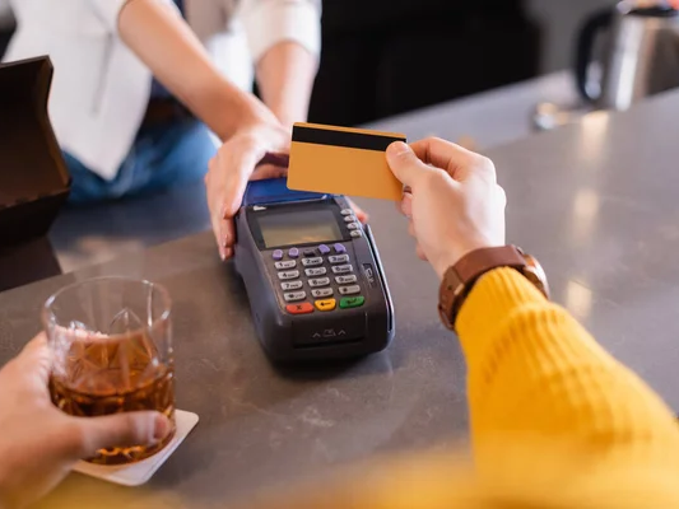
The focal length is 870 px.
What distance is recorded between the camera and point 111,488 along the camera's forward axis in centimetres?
61

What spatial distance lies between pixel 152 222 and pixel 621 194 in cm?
60

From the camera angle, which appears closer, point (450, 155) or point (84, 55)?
point (450, 155)

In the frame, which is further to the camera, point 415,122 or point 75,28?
point 415,122

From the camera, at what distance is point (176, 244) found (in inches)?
37.2

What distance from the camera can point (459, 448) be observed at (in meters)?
0.64

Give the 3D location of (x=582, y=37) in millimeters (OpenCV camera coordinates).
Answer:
(477, -426, 1701)

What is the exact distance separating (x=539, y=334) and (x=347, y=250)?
0.24 meters

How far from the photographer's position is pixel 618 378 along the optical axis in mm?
538

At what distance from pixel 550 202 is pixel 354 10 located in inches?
71.7

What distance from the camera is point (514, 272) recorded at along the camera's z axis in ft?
2.09

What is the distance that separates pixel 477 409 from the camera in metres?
0.58

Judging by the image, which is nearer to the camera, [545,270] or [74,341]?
[74,341]

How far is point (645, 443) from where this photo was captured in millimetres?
487

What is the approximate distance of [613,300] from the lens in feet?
2.68

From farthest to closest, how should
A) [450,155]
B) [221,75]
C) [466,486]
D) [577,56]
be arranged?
1. [577,56]
2. [221,75]
3. [450,155]
4. [466,486]

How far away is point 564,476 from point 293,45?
1040mm

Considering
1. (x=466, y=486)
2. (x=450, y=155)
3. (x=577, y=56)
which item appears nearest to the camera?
(x=466, y=486)

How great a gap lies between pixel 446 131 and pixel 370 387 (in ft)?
3.84

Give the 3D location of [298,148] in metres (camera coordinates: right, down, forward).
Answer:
(-0.04, -0.09, 0.76)

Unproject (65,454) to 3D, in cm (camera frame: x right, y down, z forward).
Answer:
(-19, 14, 59)

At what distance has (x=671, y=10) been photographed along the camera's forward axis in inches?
60.8
